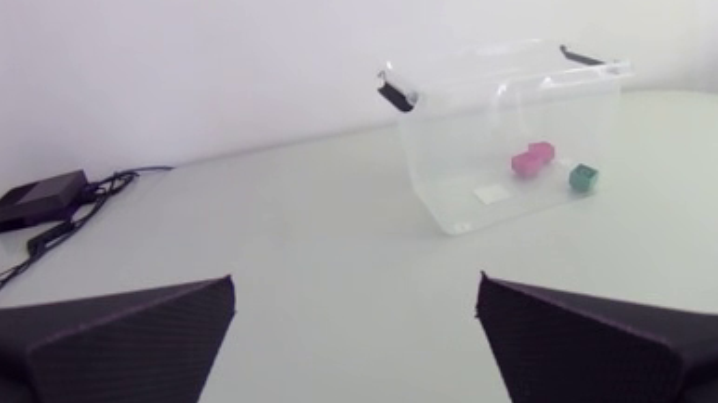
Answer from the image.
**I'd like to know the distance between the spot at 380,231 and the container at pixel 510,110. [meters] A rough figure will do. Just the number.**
0.21

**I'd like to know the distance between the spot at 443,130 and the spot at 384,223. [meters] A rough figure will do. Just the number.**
0.16

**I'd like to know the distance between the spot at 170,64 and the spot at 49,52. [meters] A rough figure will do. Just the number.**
0.29

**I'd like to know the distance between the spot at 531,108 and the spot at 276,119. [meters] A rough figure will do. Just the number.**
0.53

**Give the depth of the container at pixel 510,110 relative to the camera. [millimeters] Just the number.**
398

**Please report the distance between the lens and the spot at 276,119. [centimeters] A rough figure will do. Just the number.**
80

